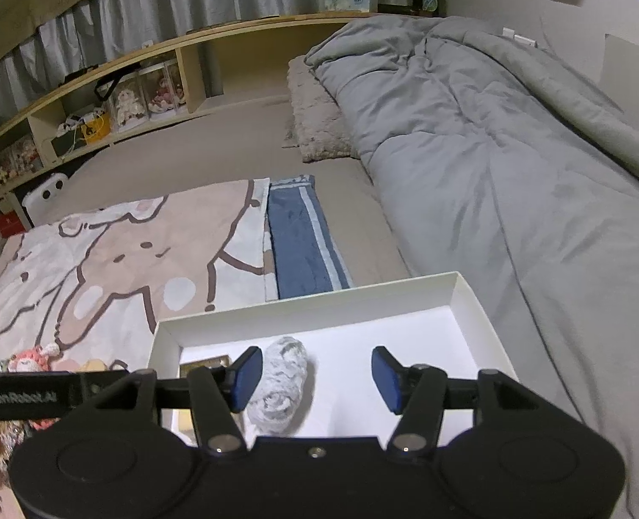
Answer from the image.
- So how far away from us is the point at column 431, row 477 in this picture? Give it in mm.
= 44
- Between the point at column 437, row 339 and the point at column 142, row 238, which is at greater depth?
= point at column 142, row 238
- Taking the point at column 434, row 224 as the closer one, how much farther is the point at column 318, row 132? Give it in mm.
= 299
- How far away does the point at column 540, row 313 sit from the point where this was shot? Give it in mm.
= 230
- Work out how far the point at column 548, row 64 is from the camera's viewpoint. Give it in mm.
= 454
- What's the straight distance from the point at column 431, row 477 over to the point at column 318, row 132? Give it in mm.
= 709
- Judging from the image, how far is the point at column 548, row 64 from the point at column 540, row 313? Give it in mm.
= 609
